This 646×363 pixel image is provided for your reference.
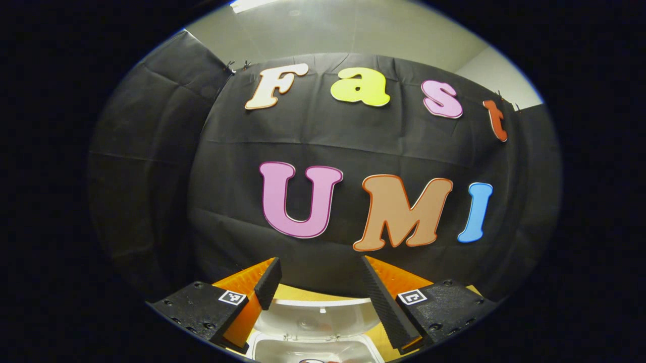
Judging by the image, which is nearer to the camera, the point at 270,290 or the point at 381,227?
the point at 270,290

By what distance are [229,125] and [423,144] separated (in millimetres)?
759

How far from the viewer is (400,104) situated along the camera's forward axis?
18.34 inches

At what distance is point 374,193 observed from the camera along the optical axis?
450 millimetres

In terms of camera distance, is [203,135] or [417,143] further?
[203,135]

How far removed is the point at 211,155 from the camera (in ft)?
1.842

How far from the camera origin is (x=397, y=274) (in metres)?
0.097

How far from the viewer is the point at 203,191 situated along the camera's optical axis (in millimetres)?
562

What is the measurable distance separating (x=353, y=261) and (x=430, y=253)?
317 mm

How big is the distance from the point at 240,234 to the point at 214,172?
1.034 ft

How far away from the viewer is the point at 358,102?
49.3 centimetres

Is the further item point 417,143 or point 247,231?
point 247,231

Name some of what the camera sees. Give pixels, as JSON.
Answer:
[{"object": "raised lid", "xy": [316, 315]}]

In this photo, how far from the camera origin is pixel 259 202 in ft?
1.759

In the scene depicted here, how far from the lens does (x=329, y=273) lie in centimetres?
51.6

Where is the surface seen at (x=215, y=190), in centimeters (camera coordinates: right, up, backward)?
(-45.0, -3.6, -55.9)

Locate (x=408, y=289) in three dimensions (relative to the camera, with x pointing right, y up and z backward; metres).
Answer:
(0.057, -0.080, -0.072)

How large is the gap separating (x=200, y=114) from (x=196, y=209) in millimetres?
516
